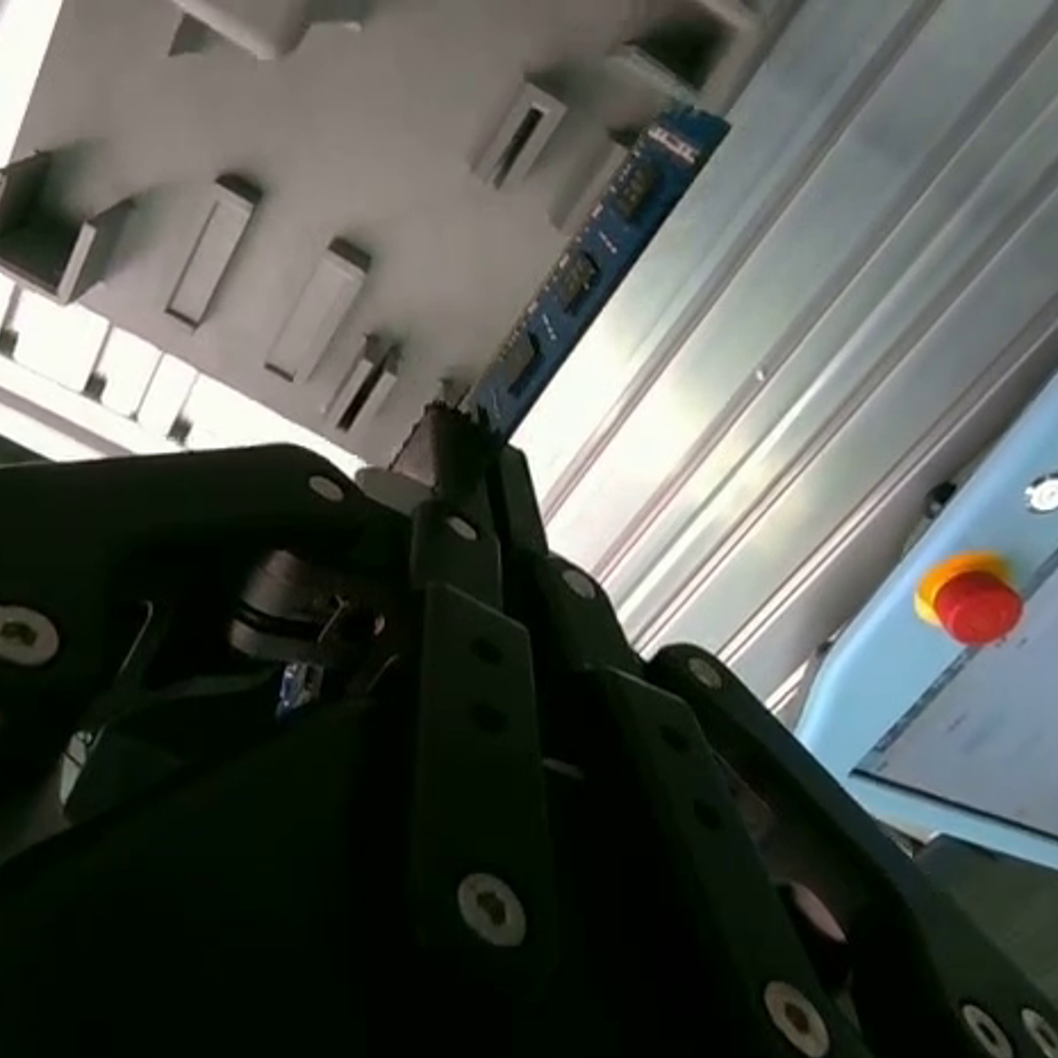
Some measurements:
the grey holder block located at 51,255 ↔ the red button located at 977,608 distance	15 inches.
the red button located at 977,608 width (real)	1 inch.
